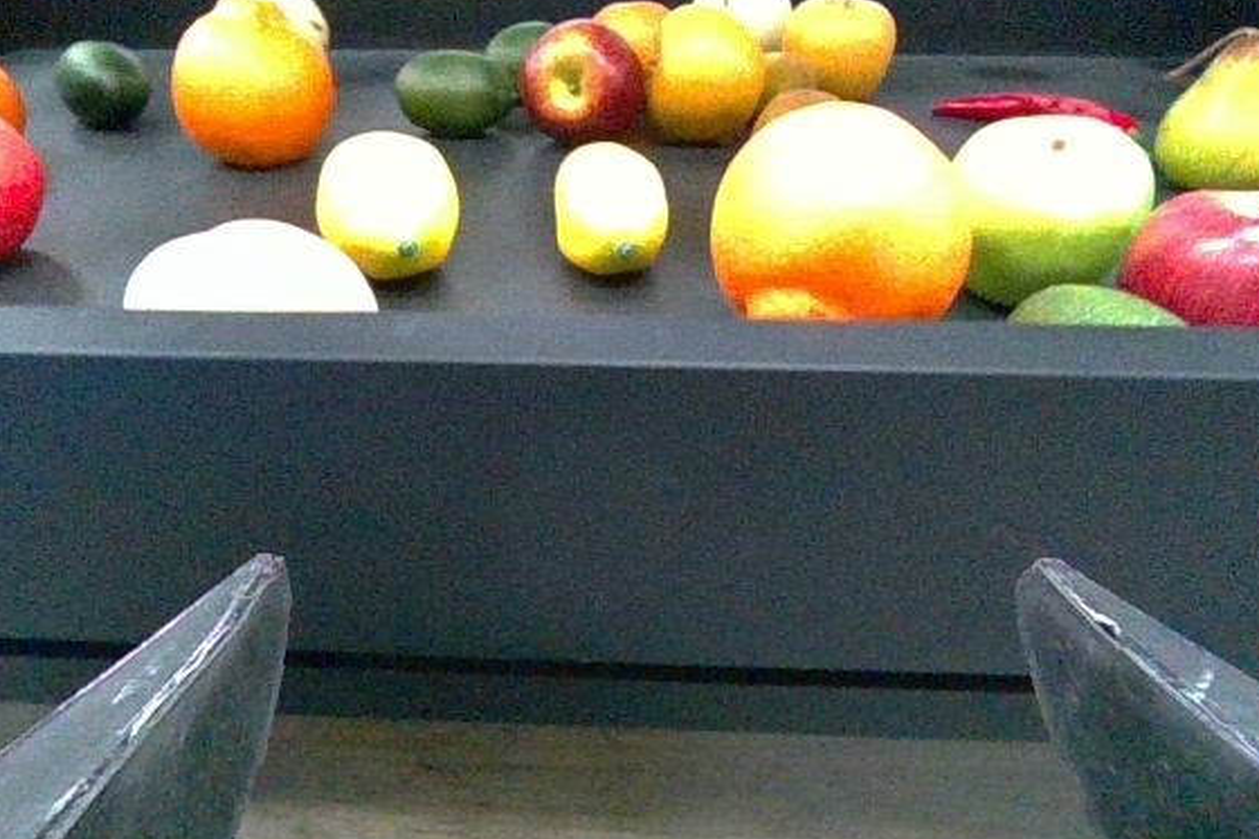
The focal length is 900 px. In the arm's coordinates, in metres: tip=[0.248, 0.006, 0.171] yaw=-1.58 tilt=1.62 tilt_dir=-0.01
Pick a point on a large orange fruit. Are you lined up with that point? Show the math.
Large orange fruit: pixel (841, 214)
Going straight down, the gripper lands: below the picture
Offset right in the picture ≈ 0.076 m
Offset up in the picture ≈ 0.200 m
Picture right, in the arm's axes = (cos(yaw), sin(yaw)) = (cos(-1.58), sin(-1.58)) = (-0.009, -1.000)
Picture up, in the arm's axes = (-sin(yaw), cos(yaw)) = (1.000, -0.009)
Move = offset right × picture right + offset up × picture up = 0.076 × (-0.009, -1.000) + 0.200 × (1.000, -0.009) = (0.199, -0.078) m
Goal = tip + move = (0.248, 0.006) + (0.199, -0.078) = (0.447, -0.072) m
Distance to move = √(0.199² + (-0.078)²) = 0.214 m
Lined up (within 0.02 m)? 0.214 ≥ 0.02, so no
